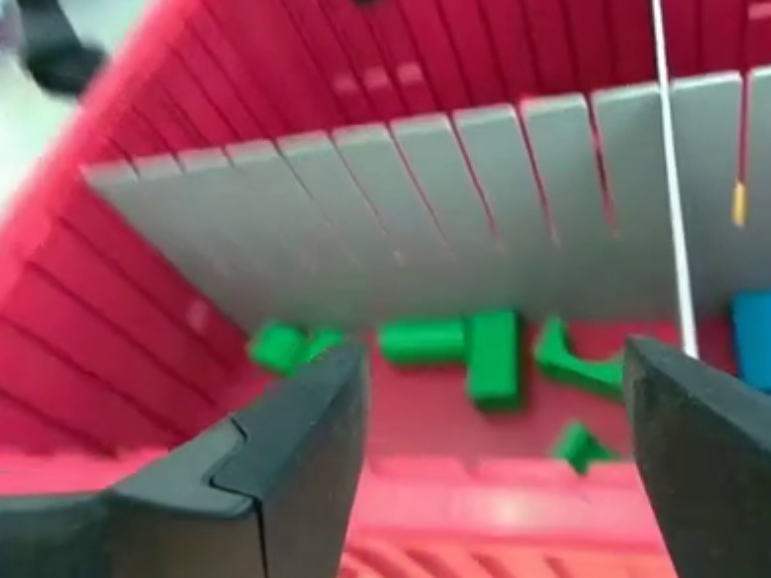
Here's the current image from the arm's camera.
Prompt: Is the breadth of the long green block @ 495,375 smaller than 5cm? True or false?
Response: True.

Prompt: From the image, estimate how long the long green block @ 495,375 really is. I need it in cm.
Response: 6.0cm.

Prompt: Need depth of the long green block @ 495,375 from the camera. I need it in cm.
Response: 37.6cm.

